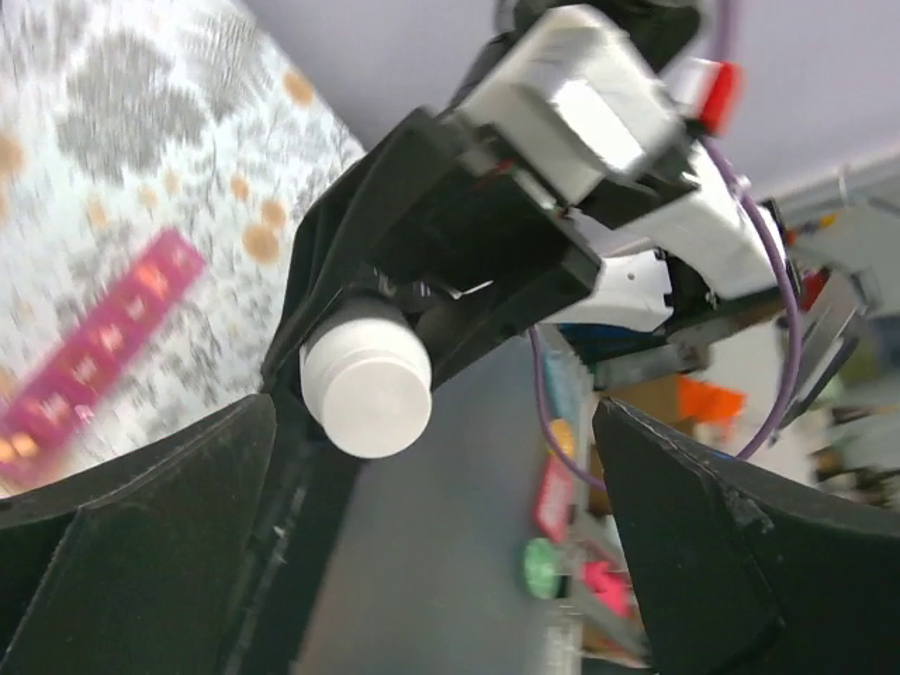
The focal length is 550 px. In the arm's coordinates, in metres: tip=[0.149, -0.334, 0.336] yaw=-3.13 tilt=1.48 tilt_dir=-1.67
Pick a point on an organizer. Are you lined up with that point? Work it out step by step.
Organizer: pixel (99, 352)
Going straight down, the gripper lands at: (33, 549)
Gap right in the picture ≈ -0.013 m (as if seen from straight overhead; perspective puts the point's pixel right of the landing spot)
Gap up in the picture ≈ 0.117 m
Picture right, in the arm's axes = (cos(yaw), sin(yaw)) = (cos(-3.13), sin(-3.13)) = (-1.000, -0.012)
Picture up, in the arm's axes = (-sin(yaw), cos(yaw)) = (0.012, -1.000)
Move = gap right · picture right + gap up · picture up = -0.013 · (-1.000, -0.012) + 0.117 · (0.012, -1.000) = (0.014, -0.117) m
New position = tip + move = (0.149, -0.334) + (0.014, -0.117) = (0.163, -0.451) m
Distance to move = √(0.014² + (-0.117)²) = 0.118 m
Lined up (within 0.02 m)? 0.118 ≥ 0.02, so no
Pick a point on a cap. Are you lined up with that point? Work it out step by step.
Cap: pixel (366, 388)
Going straight down, the gripper lands at: (33, 549)
Gap right in the picture ≈ 0.009 m
Gap up in the picture ≈ 0.022 m
Picture right, in the arm's axes = (cos(yaw), sin(yaw)) = (cos(-3.13), sin(-3.13)) = (-1.000, -0.012)
Picture up, in the arm's axes = (-sin(yaw), cos(yaw)) = (0.012, -1.000)
Move = gap right · picture right + gap up · picture up = 0.009 · (-1.000, -0.012) + 0.022 · (0.012, -1.000) = (-0.009, -0.022) m
New position = tip + move = (0.149, -0.334) + (-0.009, -0.022) = (0.140, -0.356) m
Distance to move = √((-0.009)² + (-0.022)²) = 0.024 m
Lined up (within 0.02 m)? 0.024 ≥ 0.02, so no
